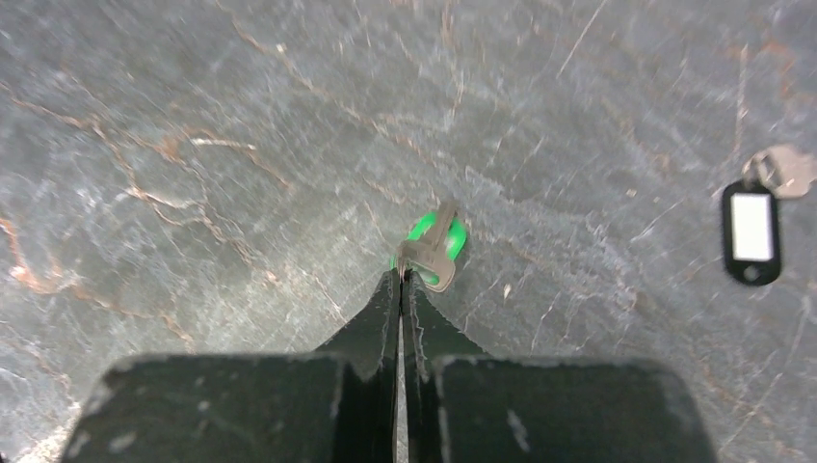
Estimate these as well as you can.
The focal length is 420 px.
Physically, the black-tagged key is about four centimetres in length.
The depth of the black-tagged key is eighteen centimetres.
